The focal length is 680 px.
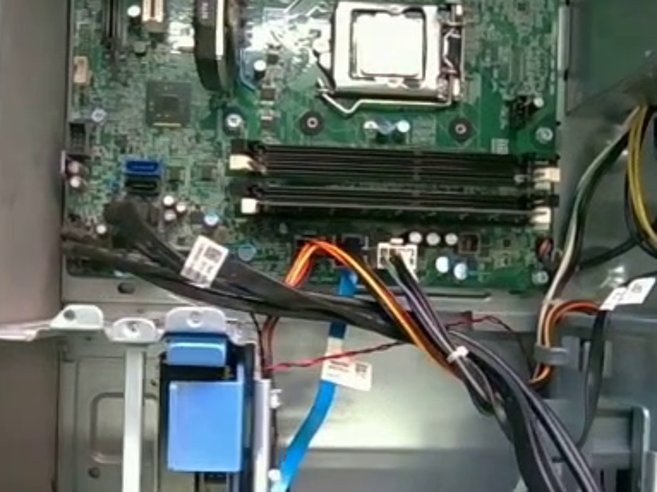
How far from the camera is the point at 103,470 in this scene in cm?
33.1

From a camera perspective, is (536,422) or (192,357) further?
(536,422)

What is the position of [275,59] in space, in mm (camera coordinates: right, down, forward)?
(-27, -92, 343)

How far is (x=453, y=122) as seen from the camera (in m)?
0.351

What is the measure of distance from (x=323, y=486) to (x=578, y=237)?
18.2 centimetres

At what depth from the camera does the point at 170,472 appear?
0.635 ft

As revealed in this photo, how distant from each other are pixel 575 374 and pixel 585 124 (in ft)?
0.452

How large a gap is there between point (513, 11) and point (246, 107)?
0.472ft

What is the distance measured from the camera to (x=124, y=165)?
1.079ft

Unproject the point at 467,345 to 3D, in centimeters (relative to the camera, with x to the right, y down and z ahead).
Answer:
(5.9, 4.3, 29.2)

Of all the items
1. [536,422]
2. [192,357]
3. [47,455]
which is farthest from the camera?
[47,455]

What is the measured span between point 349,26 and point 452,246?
0.119 meters

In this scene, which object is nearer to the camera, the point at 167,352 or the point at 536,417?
the point at 167,352

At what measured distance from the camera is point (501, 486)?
359 mm

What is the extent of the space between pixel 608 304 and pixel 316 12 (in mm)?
195

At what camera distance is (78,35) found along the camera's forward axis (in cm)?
33.2

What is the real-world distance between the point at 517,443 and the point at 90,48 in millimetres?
265

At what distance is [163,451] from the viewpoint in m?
0.193

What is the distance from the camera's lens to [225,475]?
196 millimetres

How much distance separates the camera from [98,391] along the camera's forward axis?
1.099 ft

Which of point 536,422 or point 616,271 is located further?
point 616,271

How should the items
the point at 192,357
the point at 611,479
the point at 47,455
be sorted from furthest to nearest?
1. the point at 611,479
2. the point at 47,455
3. the point at 192,357

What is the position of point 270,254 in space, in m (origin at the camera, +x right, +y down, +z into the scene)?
(-0.029, 0.005, 0.335)
